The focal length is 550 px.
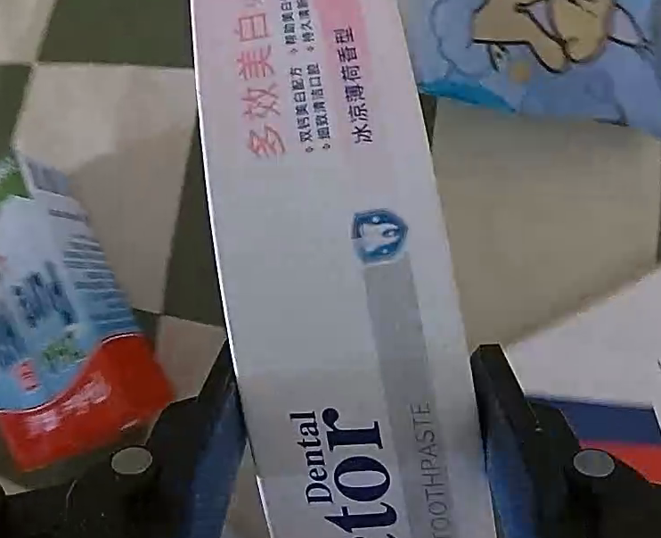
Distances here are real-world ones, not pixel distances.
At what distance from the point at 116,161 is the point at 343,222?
105 millimetres

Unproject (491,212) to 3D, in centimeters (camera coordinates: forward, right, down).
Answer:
(16.3, 4.9, -1.7)

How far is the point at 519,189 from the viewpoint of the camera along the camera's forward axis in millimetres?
162

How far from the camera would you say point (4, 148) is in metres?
0.183

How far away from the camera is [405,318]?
4.27 inches

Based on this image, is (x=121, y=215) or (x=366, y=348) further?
(x=121, y=215)

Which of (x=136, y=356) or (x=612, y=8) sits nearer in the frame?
(x=612, y=8)

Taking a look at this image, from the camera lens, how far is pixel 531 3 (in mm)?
138

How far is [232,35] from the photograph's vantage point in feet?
0.380

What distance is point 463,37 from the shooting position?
144 millimetres

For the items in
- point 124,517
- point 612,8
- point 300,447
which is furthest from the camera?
point 612,8

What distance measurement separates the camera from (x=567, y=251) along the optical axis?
0.160 meters

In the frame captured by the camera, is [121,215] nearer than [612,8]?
No

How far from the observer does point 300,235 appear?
11.2 cm

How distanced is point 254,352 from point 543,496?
0.203ft

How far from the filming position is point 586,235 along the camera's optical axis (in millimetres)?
159

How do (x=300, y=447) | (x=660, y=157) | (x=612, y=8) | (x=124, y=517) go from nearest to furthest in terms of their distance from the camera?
(x=124, y=517)
(x=300, y=447)
(x=612, y=8)
(x=660, y=157)

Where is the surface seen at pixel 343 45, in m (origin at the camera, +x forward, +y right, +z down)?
(0.114, 0.003, -0.049)

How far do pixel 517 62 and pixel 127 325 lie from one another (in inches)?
5.67

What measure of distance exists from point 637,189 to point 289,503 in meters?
0.141

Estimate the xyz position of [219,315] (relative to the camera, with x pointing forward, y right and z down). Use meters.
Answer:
(0.171, -0.035, 0.015)

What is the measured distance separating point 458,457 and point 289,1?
10.6 centimetres

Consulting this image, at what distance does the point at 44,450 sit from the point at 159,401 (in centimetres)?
4.3
